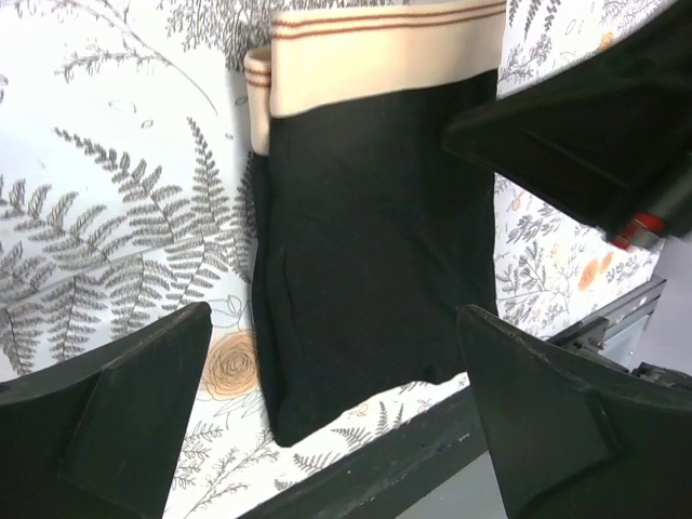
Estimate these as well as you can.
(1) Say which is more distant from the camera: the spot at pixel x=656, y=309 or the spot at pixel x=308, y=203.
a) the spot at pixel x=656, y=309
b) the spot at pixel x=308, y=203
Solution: a) the spot at pixel x=656, y=309
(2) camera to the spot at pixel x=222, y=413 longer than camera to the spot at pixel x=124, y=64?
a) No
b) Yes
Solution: b) Yes
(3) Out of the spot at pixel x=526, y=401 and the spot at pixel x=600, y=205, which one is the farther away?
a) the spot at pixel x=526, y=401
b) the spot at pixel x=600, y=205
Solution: b) the spot at pixel x=600, y=205
